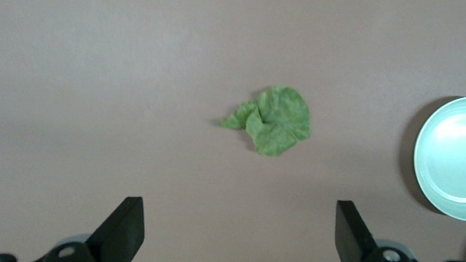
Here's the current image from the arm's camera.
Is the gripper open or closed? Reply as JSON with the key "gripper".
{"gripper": "open"}
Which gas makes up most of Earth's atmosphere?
Nitrogen
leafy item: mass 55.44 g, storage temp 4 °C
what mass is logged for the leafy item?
55.44 g
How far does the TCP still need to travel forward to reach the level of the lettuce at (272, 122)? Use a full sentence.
The approach-axis offset between the TCP and the lettuce at (272, 122) is 14.0 inches.
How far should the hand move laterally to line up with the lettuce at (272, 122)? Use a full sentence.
The lateral shift required before the jaws line up with the lettuce at (272, 122) is 1.1 inches to the right.
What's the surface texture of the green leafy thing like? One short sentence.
It's crinkled, with pale veins running through it.
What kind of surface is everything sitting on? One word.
Tabletop
